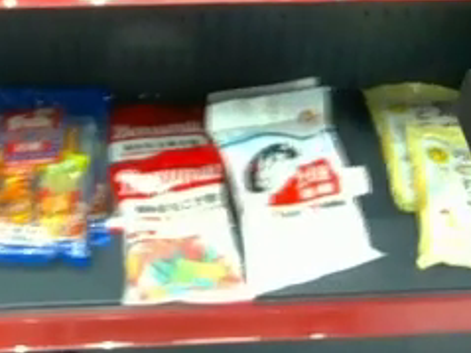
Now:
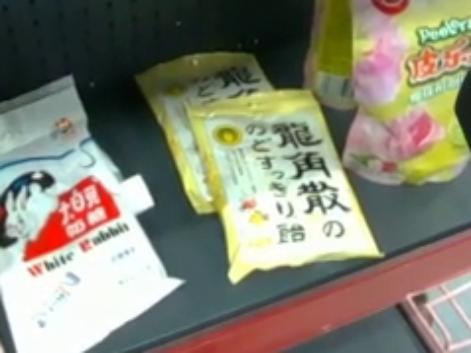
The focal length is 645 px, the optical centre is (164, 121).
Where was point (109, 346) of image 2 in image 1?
[320, 285]
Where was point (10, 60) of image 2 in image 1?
[273, 55]
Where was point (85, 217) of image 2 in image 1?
[316, 187]
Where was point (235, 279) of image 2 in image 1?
[422, 265]
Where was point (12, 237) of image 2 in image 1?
[260, 187]
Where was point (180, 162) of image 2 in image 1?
[391, 166]
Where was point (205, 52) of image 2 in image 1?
[427, 83]
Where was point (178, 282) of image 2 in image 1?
[379, 254]
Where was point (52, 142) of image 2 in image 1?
[297, 126]
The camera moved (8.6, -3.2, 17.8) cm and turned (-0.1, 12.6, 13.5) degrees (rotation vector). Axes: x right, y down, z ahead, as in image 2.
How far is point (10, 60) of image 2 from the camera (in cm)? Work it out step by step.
In image 1: (273, 55)
Lens distortion: small
With the camera's turn undone = (273, 55) rotated by (0.1, -12.6, -13.5) degrees = (113, 48)
Shift in x = 113 - 10 = 103 px
Pixels from centre = 113 - 164 = -51 px
Depth = (focal length · move right - pixels from centre · move ahead) / shift = (645 · 8.6 - (-51) · 17.8) / 103 = (5547 - (-907.8)) / 103 = 6454.8 / 103 = 62.7 cm
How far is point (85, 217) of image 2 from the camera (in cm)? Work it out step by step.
In image 1: (316, 187)
Lens distortion: small
With the camera's turn undone = (316, 187) rotated by (0.1, -12.6, -13.5) degrees = (183, 164)
Shift in x = 183 - 85 = 98 px
Pixels from centre = 183 - 164 = 19 px
Depth = (focal length · move right - pixels from centre · move ahead) / shift = (645 · 8.6 - 19 · 17.8) / 98 = (5547 - 338.2) / 98 = 5208.8 / 98 = 53.2 cm
